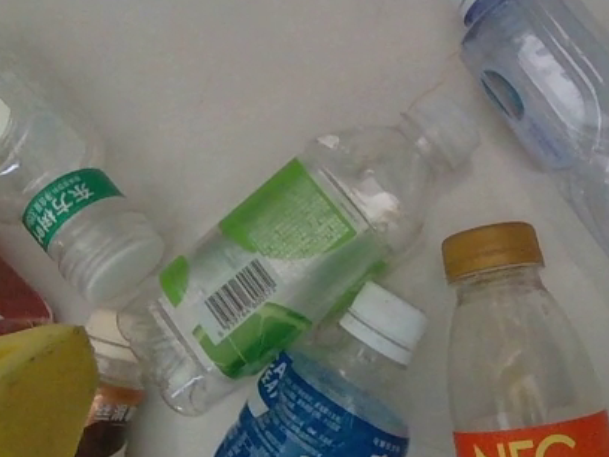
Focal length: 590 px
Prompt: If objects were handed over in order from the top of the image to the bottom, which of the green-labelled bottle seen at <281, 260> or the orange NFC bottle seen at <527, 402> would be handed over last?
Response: The orange NFC bottle

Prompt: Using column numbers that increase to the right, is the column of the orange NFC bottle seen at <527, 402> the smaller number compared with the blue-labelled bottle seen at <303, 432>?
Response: No

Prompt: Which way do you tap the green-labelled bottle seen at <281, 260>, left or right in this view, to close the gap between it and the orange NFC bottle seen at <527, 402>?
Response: Right

